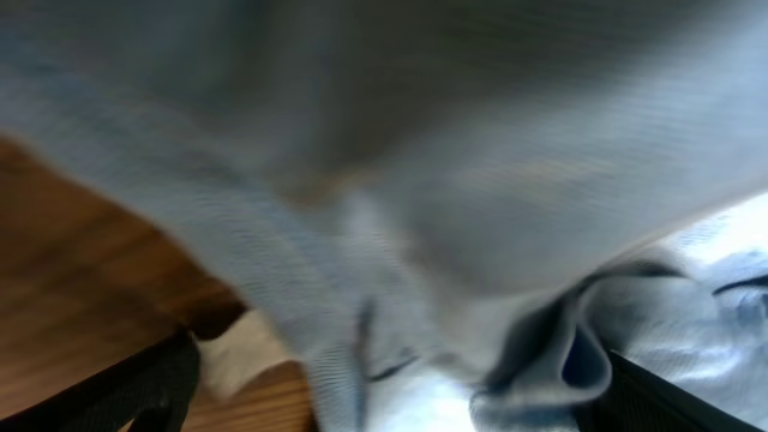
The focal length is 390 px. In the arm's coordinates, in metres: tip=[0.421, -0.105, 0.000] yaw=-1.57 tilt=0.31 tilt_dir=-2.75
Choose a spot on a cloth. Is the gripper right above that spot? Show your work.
Cloth: pixel (403, 160)
Going straight down, the gripper lands at: (378, 333)
Error right in the image ~ 0.005 m
Error up in the image ~ 0.053 m
Image right, in the arm's axes = (cos(yaw), sin(yaw)) = (cos(-1.57), sin(-1.57)) = (0.001, -1.000)
Image up, in the arm's axes = (-sin(yaw), cos(yaw)) = (1.000, 0.001)
Move = error right * image right + error up * image up = 0.005 * (0.001, -1.000) + 0.053 * (1.000, 0.001) = (0.053, -0.005) m
New position = tip + move = (0.421, -0.105) + (0.053, -0.005) = (0.474, -0.110) m
Length of the move = sqrt(0.053**2 + (-0.005)**2) = 0.053 m
Lined up (within 0.02 m)? 0.053 >= 0.02, so no
